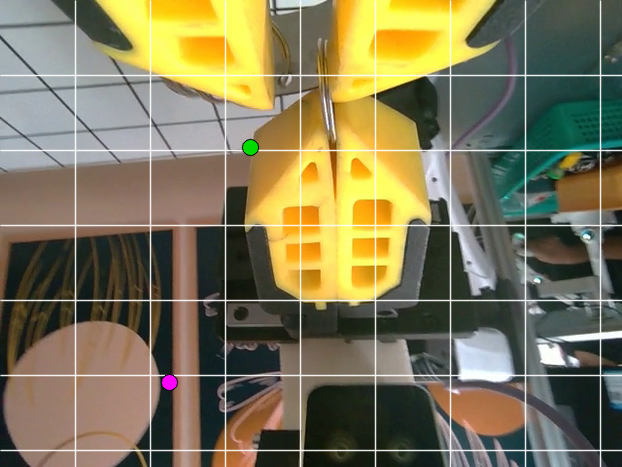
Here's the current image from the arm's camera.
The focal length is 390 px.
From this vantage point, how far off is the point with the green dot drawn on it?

27.4 inches

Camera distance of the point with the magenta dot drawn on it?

26.0 inches

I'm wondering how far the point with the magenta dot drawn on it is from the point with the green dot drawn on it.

17.2 inches

